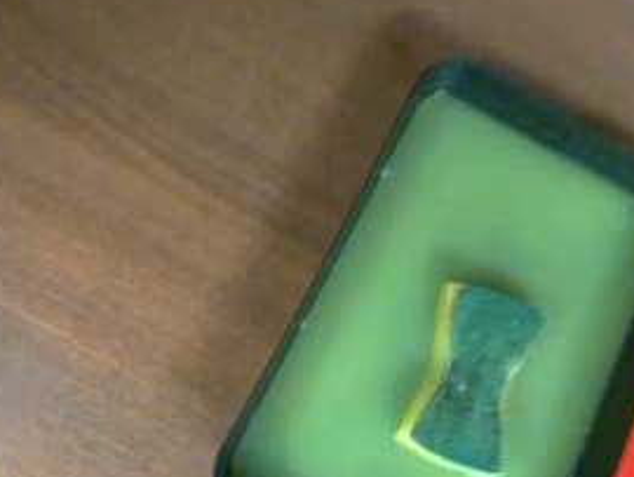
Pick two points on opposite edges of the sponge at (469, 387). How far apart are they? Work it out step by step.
Real span ≈ 9.5 cm
Edges: (444, 467), (501, 293)
Apparent span = sqrt((501 - 444)^2 + (467 - 293)^2) = 183 px
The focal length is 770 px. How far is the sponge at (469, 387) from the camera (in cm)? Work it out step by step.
Depth = focal length * real span / apparent span = 770 * 9.5 / 183 = 40.0 cm
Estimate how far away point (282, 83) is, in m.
0.460
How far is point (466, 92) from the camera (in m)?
0.460
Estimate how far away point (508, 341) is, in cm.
41.1
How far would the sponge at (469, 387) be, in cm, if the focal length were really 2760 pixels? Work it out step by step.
Depth = focal length * real span / apparent span = 2760 * 9.5 / 183 = 143.3 cm
